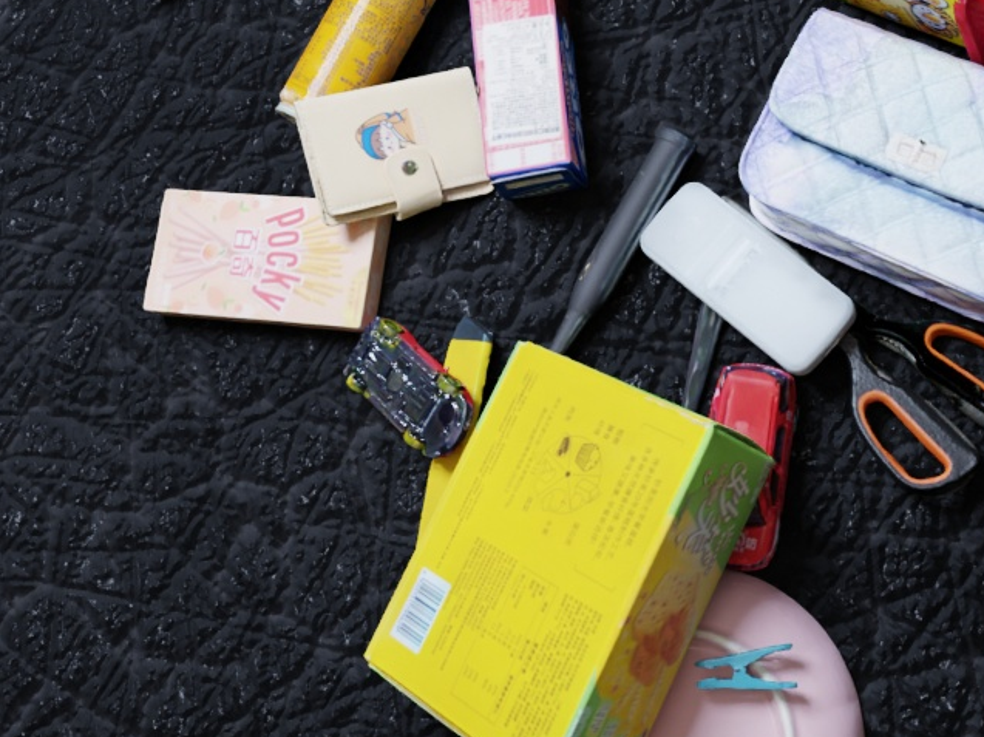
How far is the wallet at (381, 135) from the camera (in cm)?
89.9
